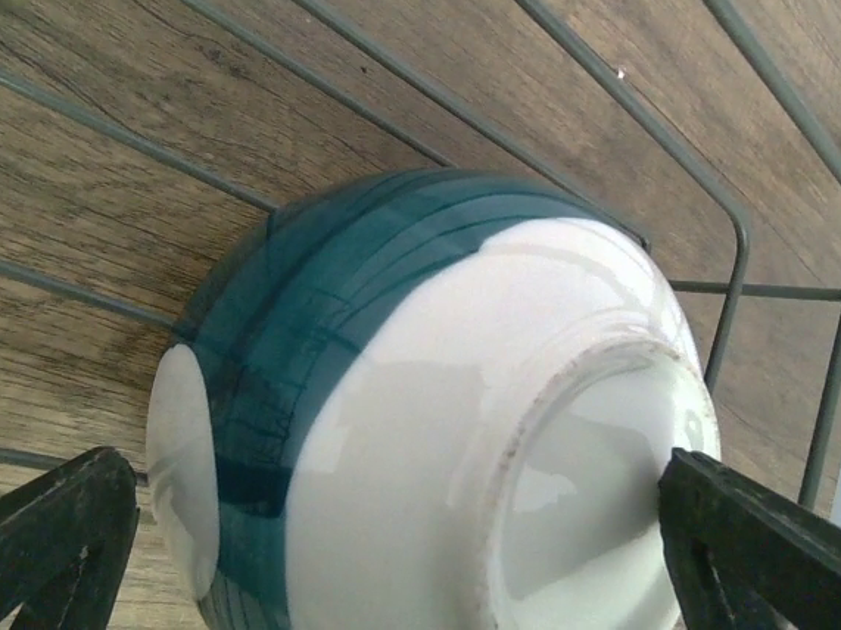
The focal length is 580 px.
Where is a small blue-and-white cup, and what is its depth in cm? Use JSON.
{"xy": [421, 409], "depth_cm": 7.5}
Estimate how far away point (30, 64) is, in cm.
11.2
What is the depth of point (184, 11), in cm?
12.7
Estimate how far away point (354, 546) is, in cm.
7.3
